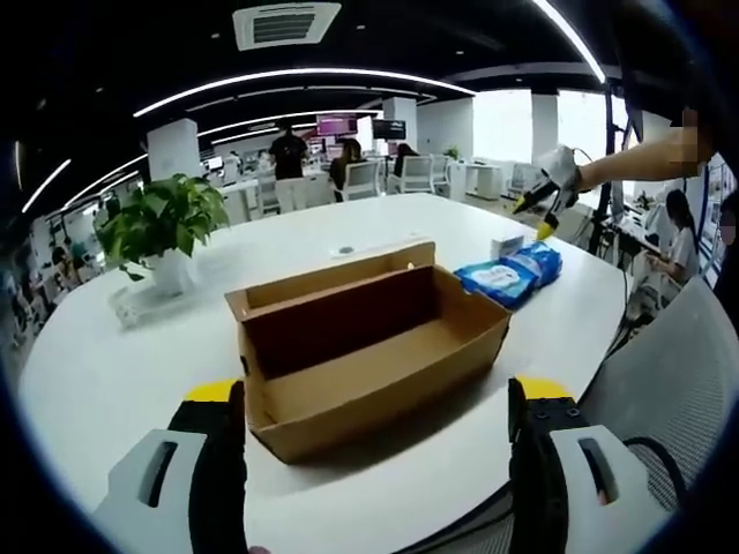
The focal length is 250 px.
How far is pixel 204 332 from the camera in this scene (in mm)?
362

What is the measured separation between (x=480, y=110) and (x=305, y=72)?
13.290 ft

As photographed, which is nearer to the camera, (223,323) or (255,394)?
(255,394)

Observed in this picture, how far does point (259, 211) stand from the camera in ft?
9.453

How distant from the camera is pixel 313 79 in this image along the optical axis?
12.510 ft

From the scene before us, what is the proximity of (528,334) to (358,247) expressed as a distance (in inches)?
18.63

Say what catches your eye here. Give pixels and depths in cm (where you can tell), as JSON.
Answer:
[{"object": "brown cardboard shoe box", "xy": [370, 346], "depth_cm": 34.1}, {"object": "white table", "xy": [116, 381]}, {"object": "potted plant", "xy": [162, 225]}]

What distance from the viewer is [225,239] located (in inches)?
32.40

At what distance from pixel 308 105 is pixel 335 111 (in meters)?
0.811

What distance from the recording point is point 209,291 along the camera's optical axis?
0.489 m

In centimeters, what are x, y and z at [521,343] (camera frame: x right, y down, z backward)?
(22.3, 10.6, -32.2)

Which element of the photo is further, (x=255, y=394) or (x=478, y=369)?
(x=478, y=369)

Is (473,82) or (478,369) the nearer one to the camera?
(478,369)

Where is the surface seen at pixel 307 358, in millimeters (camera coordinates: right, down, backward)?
(-97, 115, -314)

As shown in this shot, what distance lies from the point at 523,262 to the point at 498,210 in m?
3.935

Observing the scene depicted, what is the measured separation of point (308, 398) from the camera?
0.862 feet

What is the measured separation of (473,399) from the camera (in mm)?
252

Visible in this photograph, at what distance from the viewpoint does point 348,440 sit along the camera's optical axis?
0.202 metres
